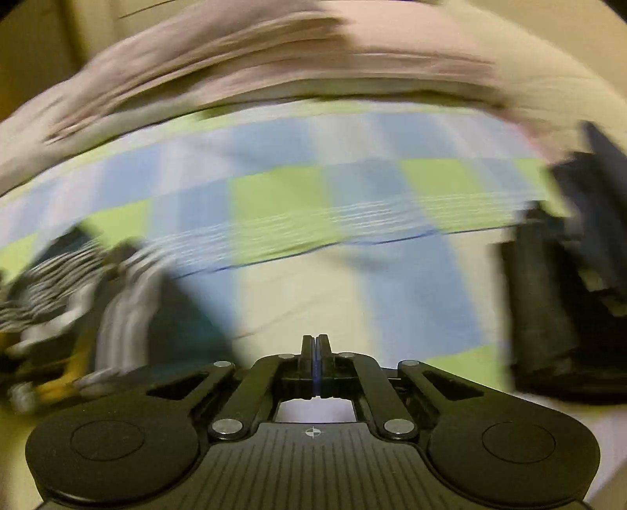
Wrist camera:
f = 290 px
Query: Estimate how far from the lens the point at (242, 479) is.
(A) 41 mm
(B) 82 mm
Result: (A)
Query: For this image, determine the depth of the point at (459, 246).
(A) 474 mm
(B) 687 mm
(C) 326 mm
Result: (C)
Query: I want to know how far the point at (144, 356) is from the camera.
(A) 521 mm
(B) 361 mm
(C) 250 mm
Result: (C)
Query: From this vantage point, how far off is the point at (242, 297)?
(A) 72 mm
(B) 145 mm
(C) 592 mm
(D) 293 mm
Result: (D)
Query: In this picture, how far from the camera is the point at (490, 334)?
(A) 2745 mm
(B) 1262 mm
(C) 267 mm
(D) 581 mm
Result: (C)
Query: From the camera's point of view, is the point at (235, 190) more than 220 mm away?
(A) Yes
(B) No
Result: (A)
